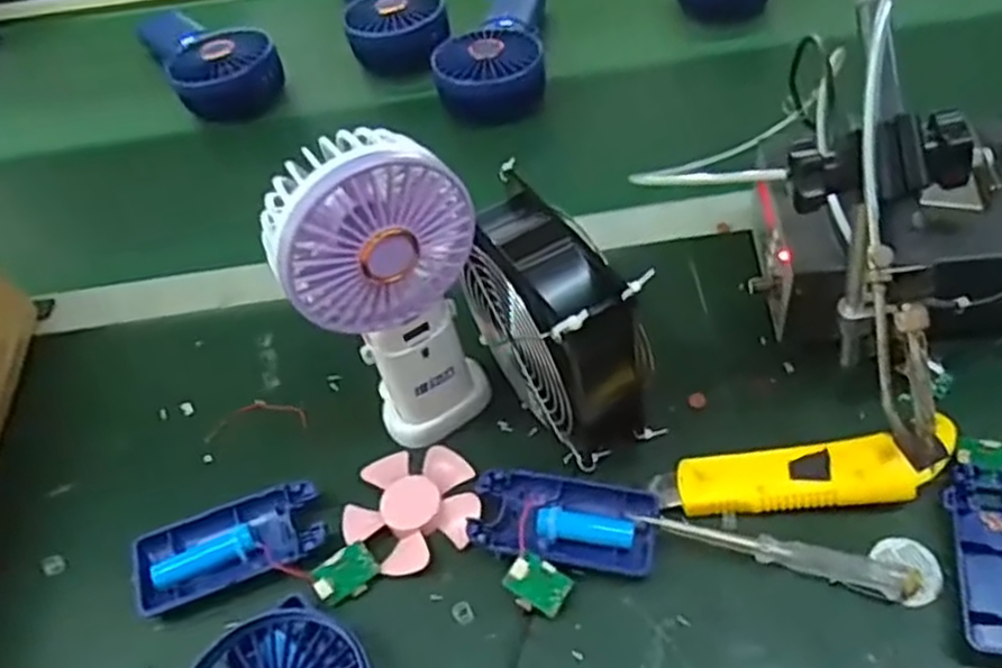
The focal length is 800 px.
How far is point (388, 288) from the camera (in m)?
0.376
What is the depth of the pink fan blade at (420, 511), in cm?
42.9
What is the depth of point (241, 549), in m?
0.413
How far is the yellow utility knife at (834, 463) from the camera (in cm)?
41.3
